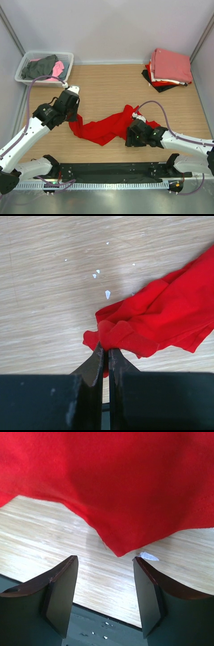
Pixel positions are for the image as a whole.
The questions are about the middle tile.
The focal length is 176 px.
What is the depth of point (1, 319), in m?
0.344
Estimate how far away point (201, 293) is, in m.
0.300
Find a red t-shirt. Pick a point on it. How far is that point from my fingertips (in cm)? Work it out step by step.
Where the fingertips would meet: at (108, 345), depth ~ 14.9 cm
Red t-shirt: at (174, 312), depth ~ 30.3 cm
Forward = object depth - fingertip depth = 30.3 - 14.9 = 15.4 cm
Right of the fingertips ~ 11.1 cm
Down from the fingertips ~ -3.9 cm
Straight-line distance = sqrt(forward**2 + right**2 + down**2) = sqrt(15.4**2 + 11.1**2 + (-3.9)**2) = 19.4 cm
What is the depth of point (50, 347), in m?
0.351
